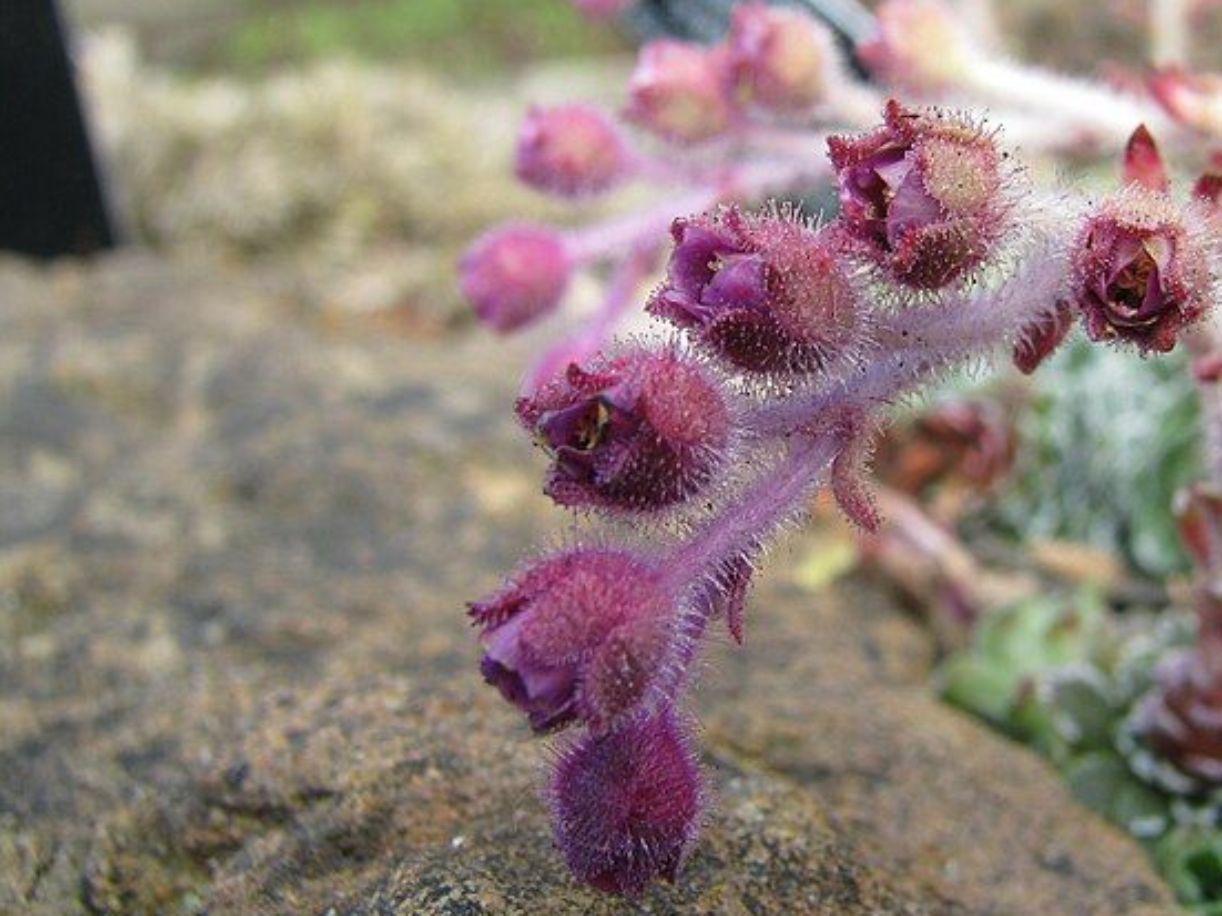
Between pixel (5, 713) and the flower bell shape at (759, 291), the greater distance from the camera belongs to pixel (5, 713).
Relative to the camera, the flower cluster at (779, 433) sits at a depth of 4.3 inches.
Of pixel (1085, 648) and pixel (615, 821), the one with the larger depth is pixel (1085, 648).
The camera sees pixel (943, 344) at a depth of 4.4 inches.
